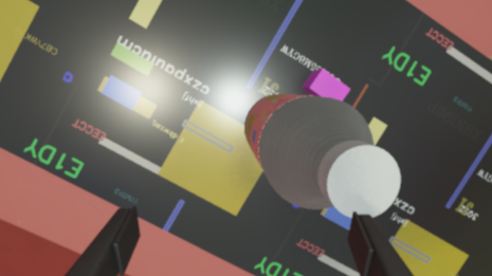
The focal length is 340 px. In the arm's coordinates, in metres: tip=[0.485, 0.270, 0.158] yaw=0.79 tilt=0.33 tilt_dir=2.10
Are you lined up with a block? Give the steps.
Block: at (325, 86)
Spot straight below the gripper: (227, 136)
Gap right in the image ~ 0.084 m
Gap up in the image ~ 0.051 m
Image right, in the arm's axes = (cos(yaw), sin(yaw)) = (cos(0.79), sin(0.79)) = (0.704, 0.710)
Image up, in the arm's axes = (-sin(yaw), cos(yaw)) = (-0.710, 0.704)
Move = gap right * image right + gap up * image up = 0.084 * (0.704, 0.710) + 0.051 * (-0.710, 0.704) = (0.023, 0.096) m
New position = tip + move = (0.485, 0.270) + (0.023, 0.096) = (0.508, 0.366) m
Length of the move = sqrt(0.023**2 + 0.096**2) = 0.099 m
Lined up (within 0.02 m)? 0.099 >= 0.02, so no
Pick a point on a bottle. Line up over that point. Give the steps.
Bottle: at (305, 146)
Spot straight below the gripper: (227, 136)
Gap right in the image ~ 0.032 m
Gap up in the image ~ 0.019 m, ignoring height (the point only appears below the landing spot because of the viewpoint)
Image right, in the arm's axes = (cos(yaw), sin(yaw)) = (cos(0.79), sin(0.79)) = (0.704, 0.710)
Image up, in the arm's axes = (-sin(yaw), cos(yaw)) = (-0.710, 0.704)
Move = gap right * image right + gap up * image up = 0.032 * (0.704, 0.710) + 0.019 * (-0.710, 0.704) = (0.009, 0.036) m
New position = tip + move = (0.485, 0.270) + (0.009, 0.036) = (0.494, 0.306) m
Length of the move = sqrt(0.009**2 + 0.036**2) = 0.037 m
Lined up before moving (within 0.02 m)? 0.037 >= 0.02, so no
